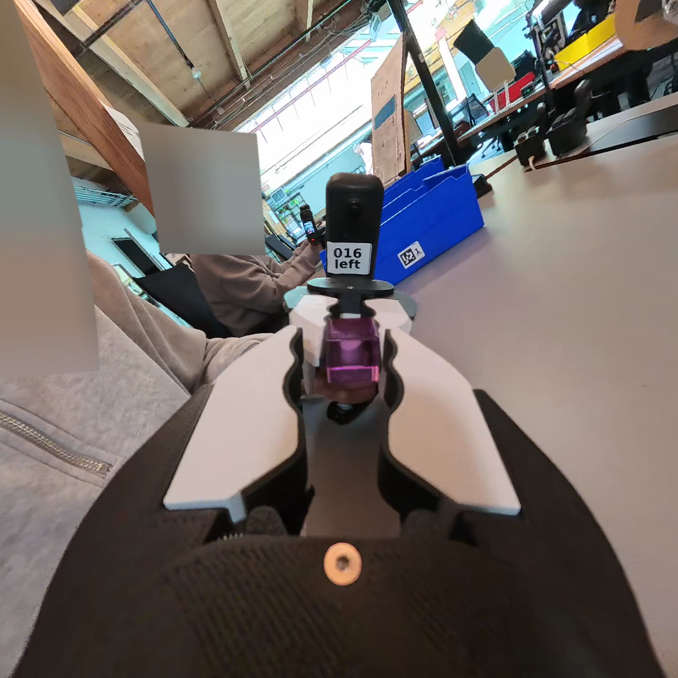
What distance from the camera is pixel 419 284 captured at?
49.6cm

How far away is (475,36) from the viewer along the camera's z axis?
2177 mm

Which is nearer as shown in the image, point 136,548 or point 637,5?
point 136,548

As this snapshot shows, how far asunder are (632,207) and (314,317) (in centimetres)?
36.8

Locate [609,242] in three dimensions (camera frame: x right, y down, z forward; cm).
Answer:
(25.8, -9.1, 29.7)

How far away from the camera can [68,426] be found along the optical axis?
205mm

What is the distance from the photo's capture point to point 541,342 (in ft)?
0.798

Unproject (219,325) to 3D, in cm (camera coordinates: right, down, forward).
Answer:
(-47.8, -4.7, 126.4)

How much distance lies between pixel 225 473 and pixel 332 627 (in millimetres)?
37

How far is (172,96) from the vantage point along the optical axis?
4.833 m

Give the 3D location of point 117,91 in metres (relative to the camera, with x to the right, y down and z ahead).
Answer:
(-2.746, -3.046, 4.028)

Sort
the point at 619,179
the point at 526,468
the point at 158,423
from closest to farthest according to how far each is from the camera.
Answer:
the point at 526,468 → the point at 158,423 → the point at 619,179

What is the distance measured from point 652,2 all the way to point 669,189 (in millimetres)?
156

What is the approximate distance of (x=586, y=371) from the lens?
20.0 centimetres

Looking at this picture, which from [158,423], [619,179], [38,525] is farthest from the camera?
[619,179]

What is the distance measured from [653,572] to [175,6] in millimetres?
5340

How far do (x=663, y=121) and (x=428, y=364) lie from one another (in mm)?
640

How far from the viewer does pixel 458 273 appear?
44.6 centimetres

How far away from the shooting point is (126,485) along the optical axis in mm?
65

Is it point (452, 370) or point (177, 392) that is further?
point (177, 392)

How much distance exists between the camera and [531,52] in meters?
3.971

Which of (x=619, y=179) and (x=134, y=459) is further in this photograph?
(x=619, y=179)

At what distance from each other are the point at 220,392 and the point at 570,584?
0.088 metres
